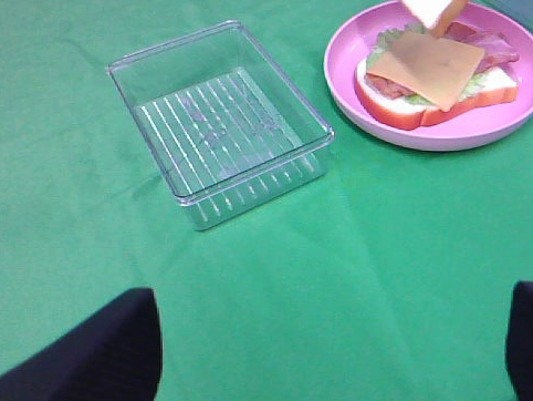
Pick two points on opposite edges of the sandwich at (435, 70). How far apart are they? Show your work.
Physical size: about 16.0 cm
Edges: (354, 91), (515, 51)
Apparent size = sqrt((515 - 354)^2 + (91 - 51)^2) = 166 px
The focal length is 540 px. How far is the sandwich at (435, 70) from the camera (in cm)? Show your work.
Distance from the camera = focal length * physical size / apparent size = 540 * 16.0 / 166 = 52.0 cm
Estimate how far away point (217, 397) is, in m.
0.35
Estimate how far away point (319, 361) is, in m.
0.36
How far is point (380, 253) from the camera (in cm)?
41.8
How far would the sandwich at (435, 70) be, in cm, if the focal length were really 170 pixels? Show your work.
Distance from the camera = focal length * physical size / apparent size = 170 * 16.0 / 166 = 16.4 cm
